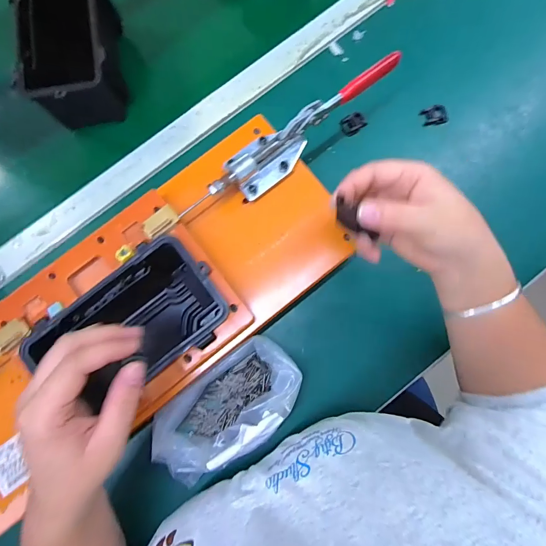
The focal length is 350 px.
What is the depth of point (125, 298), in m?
0.307
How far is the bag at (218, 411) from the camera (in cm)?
37.6
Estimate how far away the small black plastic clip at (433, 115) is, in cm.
44.1
